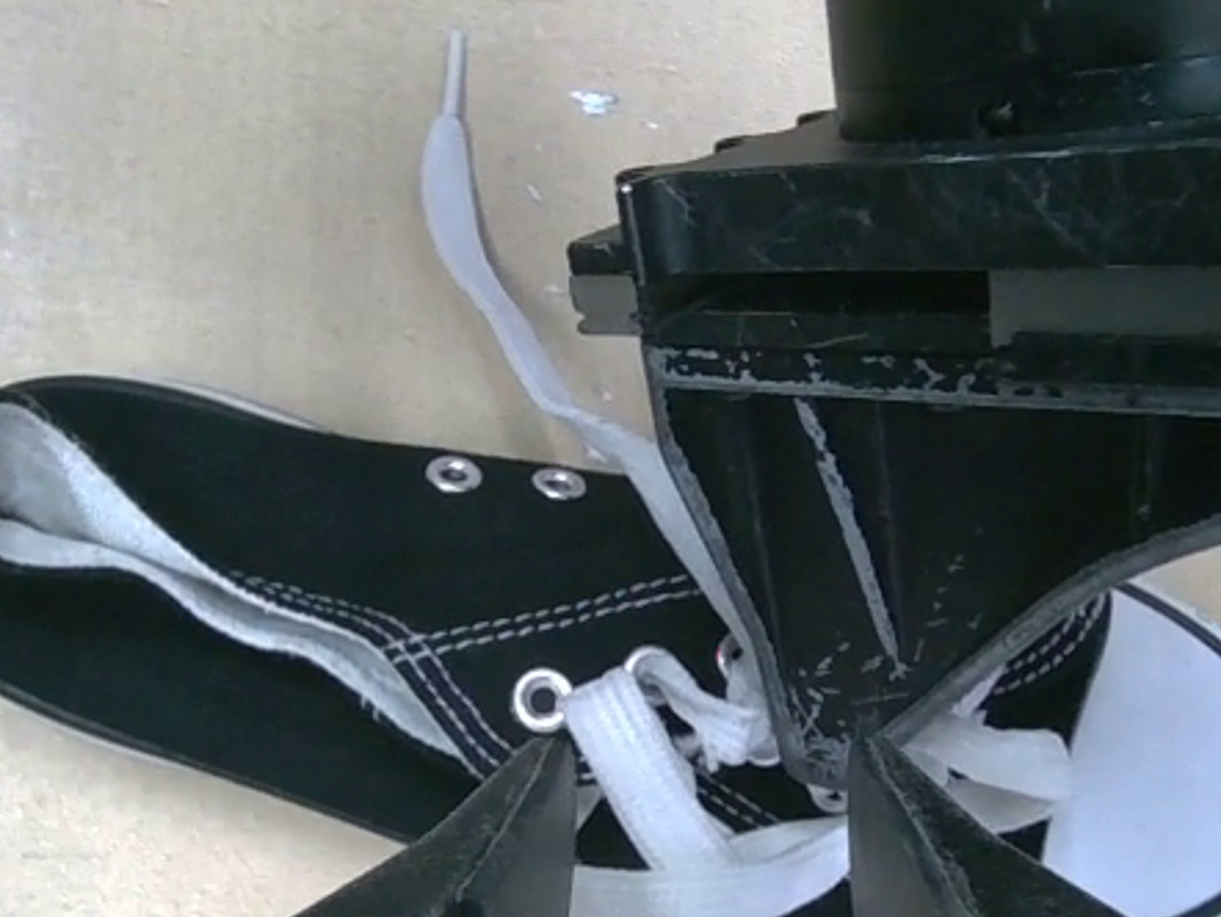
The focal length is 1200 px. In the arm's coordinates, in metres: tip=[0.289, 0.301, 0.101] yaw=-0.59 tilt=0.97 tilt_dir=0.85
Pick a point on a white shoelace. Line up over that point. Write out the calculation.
White shoelace: pixel (719, 887)
Going straight down, the gripper lands at: (665, 750)
Error right in the image: about 0.008 m
Error up in the image: about -0.021 m
Image right, in the arm's axes = (cos(yaw), sin(yaw)) = (cos(-0.59), sin(-0.59)) = (0.831, -0.556)
Image up, in the arm's axes = (-sin(yaw), cos(yaw)) = (0.556, 0.831)
Move = error right * image right + error up * image up = 0.008 * (0.831, -0.556) + (-0.021) * (0.556, 0.831) = (-0.005, -0.022) m
New position = tip + move = (0.289, 0.301) + (-0.005, -0.022) = (0.284, 0.279) m
Distance to move = sqrt((-0.005)^2 + (-0.022)^2) = 0.023 m
Lined up before moving (within 0.02 m)? 0.023 >= 0.02, so no
